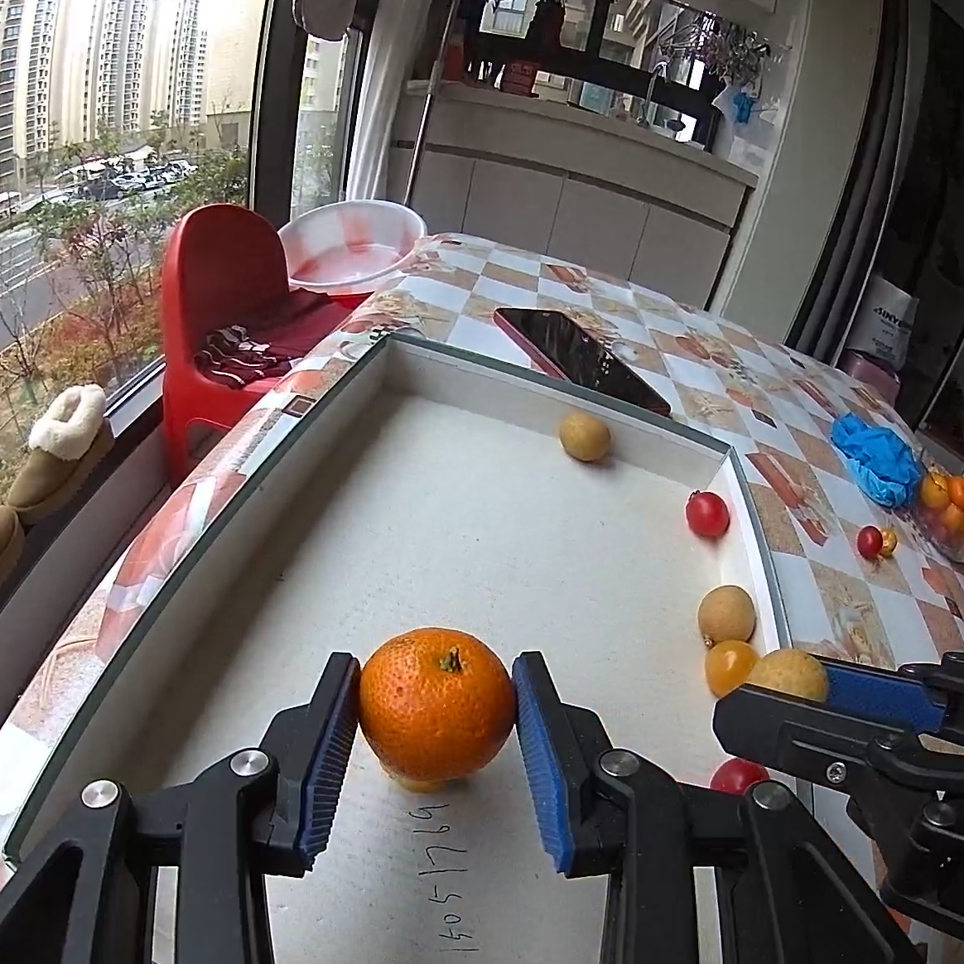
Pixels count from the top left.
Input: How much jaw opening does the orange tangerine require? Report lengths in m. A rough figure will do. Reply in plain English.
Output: The true width of the orange tangerine is 0.03 m.
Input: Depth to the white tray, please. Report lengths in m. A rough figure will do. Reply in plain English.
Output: The white tray sits 0.28 m from the camera.
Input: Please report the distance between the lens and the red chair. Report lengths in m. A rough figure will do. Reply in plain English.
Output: Along the camera's viewing axis, the red chair is 0.78 m out.
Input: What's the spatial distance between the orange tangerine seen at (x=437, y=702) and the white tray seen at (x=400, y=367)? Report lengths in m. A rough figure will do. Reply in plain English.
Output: A string stretched from the orange tangerine to the white tray would measure 0.22 m.
